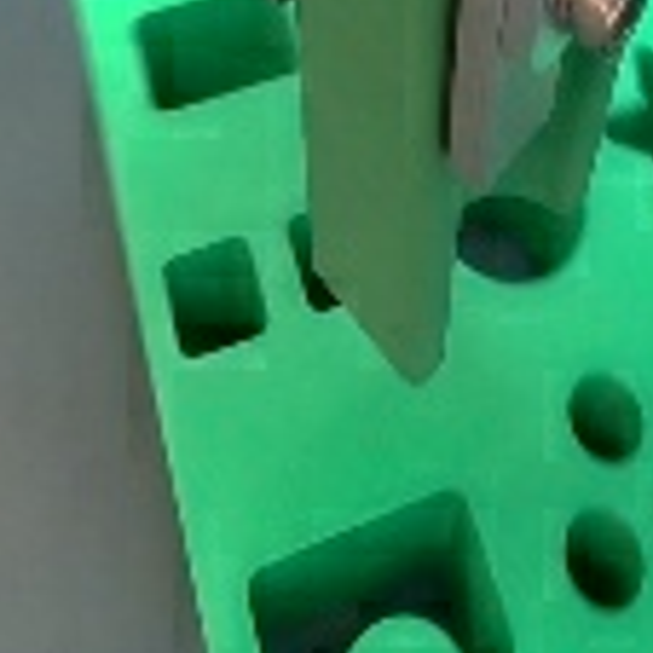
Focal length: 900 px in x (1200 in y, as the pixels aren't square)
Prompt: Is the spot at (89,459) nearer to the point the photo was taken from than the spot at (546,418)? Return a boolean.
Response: False

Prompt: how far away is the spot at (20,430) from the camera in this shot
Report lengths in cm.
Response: 30.4 cm.

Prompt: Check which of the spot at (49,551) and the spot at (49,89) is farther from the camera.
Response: The spot at (49,89).

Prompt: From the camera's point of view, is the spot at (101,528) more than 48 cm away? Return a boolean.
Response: False

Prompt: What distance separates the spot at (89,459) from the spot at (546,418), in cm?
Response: 14.8 cm.

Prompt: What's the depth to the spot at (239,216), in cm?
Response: 28.0 cm.

